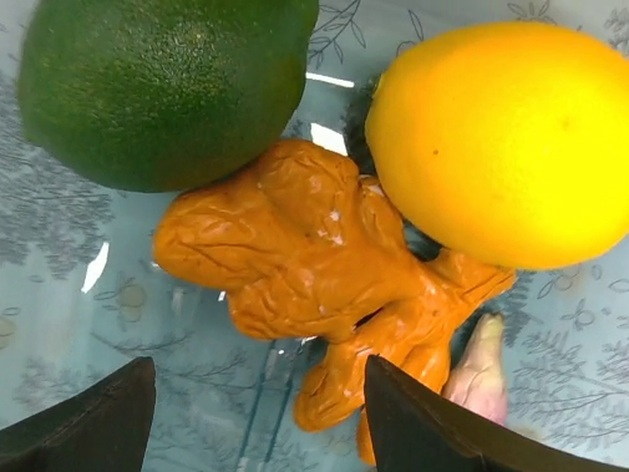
Q: Suppose the photo fades out column by column, beginning on the right. Is the lemon at [513, 133] gone before the middle of the picture?
A: Yes
Q: If I crop a thin strip at a time from the left side, which of the lemon at [513, 133] or the green fruit at [151, 94] stays in the picture longer?
A: The lemon
